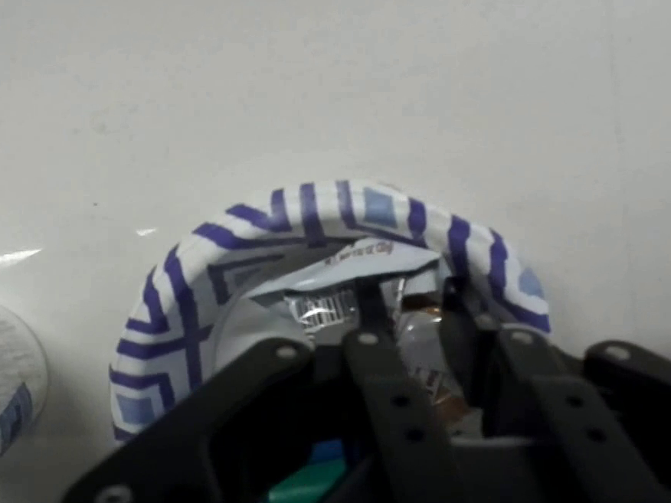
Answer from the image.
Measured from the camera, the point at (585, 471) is 3.1 inches away.
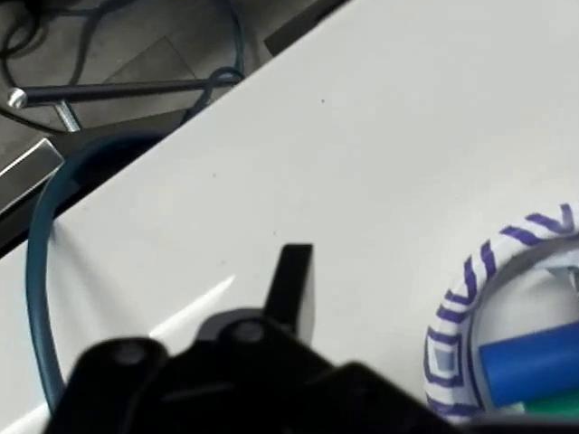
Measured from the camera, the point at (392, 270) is 12.6 inches away.
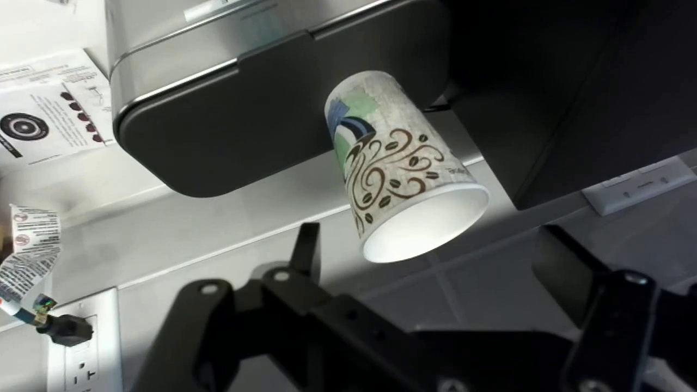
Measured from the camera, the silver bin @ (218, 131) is 10.9 inches away.
